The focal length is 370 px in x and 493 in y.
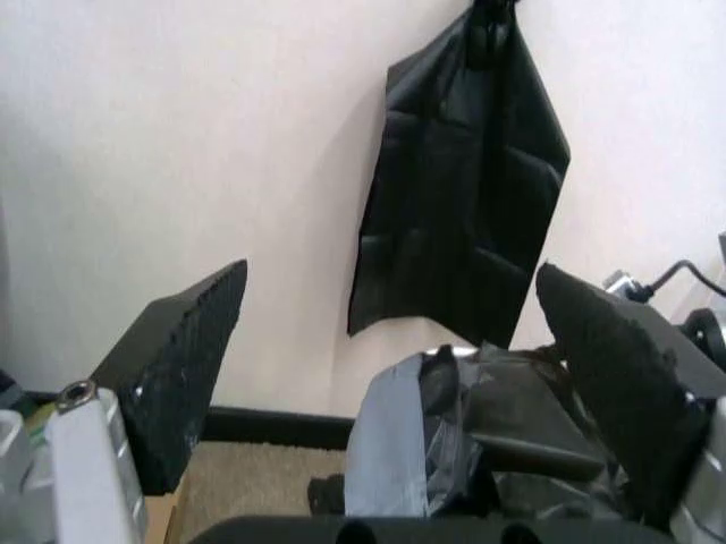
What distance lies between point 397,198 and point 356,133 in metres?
0.090

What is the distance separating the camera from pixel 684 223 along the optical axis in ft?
2.215

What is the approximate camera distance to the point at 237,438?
61.0cm

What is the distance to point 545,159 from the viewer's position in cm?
50.0

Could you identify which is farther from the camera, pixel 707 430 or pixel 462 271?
pixel 462 271

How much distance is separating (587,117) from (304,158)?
0.442 m

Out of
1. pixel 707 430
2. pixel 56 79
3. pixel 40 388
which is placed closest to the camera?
pixel 707 430

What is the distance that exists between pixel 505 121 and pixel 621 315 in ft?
1.543

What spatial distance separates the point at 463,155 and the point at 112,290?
1.691 ft

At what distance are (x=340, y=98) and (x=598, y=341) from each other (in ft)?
1.462

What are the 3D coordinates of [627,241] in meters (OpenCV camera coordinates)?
(0.479, -0.043, 0.661)

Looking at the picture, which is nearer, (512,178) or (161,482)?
(161,482)

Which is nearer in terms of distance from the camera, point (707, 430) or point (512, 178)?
point (707, 430)

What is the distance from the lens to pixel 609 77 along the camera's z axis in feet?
1.836

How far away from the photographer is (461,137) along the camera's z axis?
1.707 ft

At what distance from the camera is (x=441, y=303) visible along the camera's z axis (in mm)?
608

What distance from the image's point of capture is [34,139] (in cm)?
42.8

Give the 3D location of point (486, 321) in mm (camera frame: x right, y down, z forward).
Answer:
(194, 56, 581)

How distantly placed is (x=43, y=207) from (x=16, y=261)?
6.9 centimetres

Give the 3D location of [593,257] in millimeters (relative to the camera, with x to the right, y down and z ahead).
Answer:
(414, -22, 656)

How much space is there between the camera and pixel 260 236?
20.57 inches

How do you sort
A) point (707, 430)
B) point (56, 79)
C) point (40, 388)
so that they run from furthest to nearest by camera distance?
point (40, 388) → point (56, 79) → point (707, 430)

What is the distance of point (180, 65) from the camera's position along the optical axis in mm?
437
